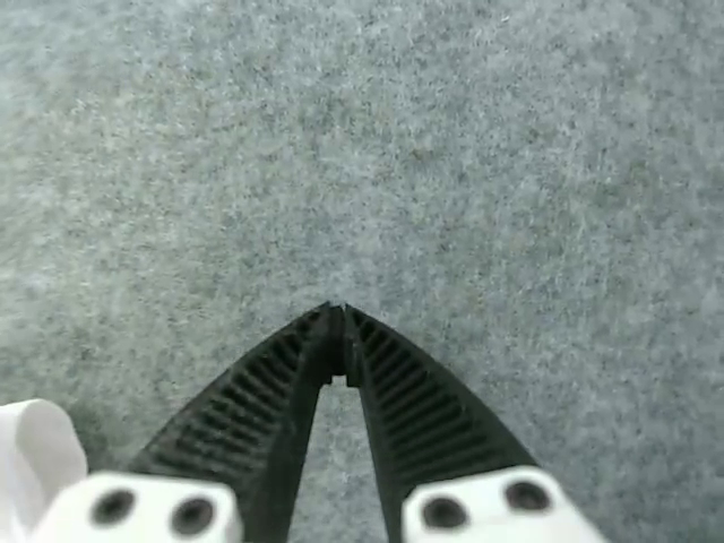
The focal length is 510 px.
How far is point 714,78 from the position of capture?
0.493 ft

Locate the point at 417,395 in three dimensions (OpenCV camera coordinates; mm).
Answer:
(12, 26, 100)

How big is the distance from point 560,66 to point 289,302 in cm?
10.8

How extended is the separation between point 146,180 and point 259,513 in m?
0.114

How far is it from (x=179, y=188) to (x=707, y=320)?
16.2 centimetres

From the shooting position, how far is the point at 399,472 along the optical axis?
8.4 cm

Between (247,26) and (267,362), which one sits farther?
(247,26)

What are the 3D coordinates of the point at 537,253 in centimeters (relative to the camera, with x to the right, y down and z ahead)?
(5.4, -0.3, 15.3)

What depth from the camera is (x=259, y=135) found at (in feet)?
0.518

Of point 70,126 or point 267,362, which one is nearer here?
point 267,362

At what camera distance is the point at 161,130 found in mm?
160

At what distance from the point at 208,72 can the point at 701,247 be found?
0.156 meters

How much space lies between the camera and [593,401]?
0.151m

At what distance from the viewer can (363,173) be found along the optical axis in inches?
6.12

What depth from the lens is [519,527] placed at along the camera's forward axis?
7.0 cm

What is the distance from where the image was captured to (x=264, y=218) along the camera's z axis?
15.7 centimetres

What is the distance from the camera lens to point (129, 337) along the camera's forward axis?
6.29 inches

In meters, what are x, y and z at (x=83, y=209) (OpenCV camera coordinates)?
(-0.085, -0.017, 0.161)

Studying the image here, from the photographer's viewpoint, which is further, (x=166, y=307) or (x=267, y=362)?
(x=166, y=307)
